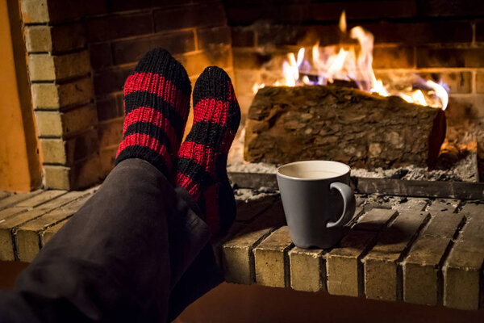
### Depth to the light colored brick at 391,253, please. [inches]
Around 42.9 inches.

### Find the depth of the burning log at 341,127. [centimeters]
Around 138.0 centimeters.

